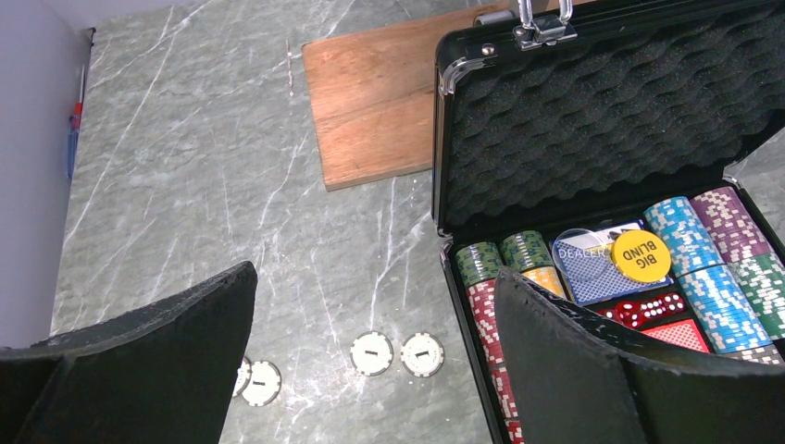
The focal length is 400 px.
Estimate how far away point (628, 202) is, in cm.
38.0
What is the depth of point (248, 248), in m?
0.429
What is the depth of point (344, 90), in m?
0.492
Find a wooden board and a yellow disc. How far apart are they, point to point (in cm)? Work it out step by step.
Wooden board: pixel (368, 67), depth ≈ 50.4 cm
Yellow disc: pixel (639, 250), depth ≈ 36.3 cm
Gap across the image ≈ 33.9 cm
Depth gap = 50.4 - 36.3 = 14.1 cm
Total distance = √(gap across the image² + depth gap²) = √(33.9² + 14.1²) = 36.7 cm
